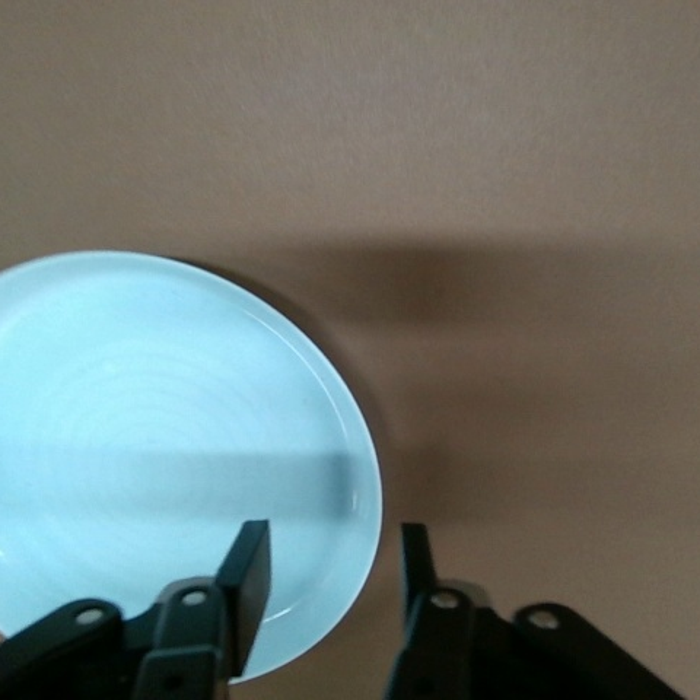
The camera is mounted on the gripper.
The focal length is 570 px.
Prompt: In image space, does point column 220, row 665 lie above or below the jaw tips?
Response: below

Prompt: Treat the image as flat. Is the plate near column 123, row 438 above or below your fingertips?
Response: above

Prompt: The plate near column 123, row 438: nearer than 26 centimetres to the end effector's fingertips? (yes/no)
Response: yes

